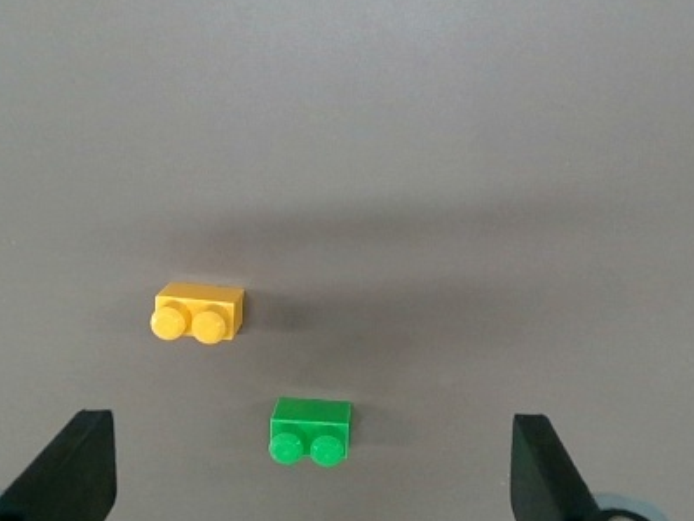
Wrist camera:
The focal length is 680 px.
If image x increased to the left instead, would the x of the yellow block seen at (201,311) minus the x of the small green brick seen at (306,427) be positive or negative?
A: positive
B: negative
A
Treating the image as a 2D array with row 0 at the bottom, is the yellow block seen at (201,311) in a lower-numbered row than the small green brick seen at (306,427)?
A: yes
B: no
B
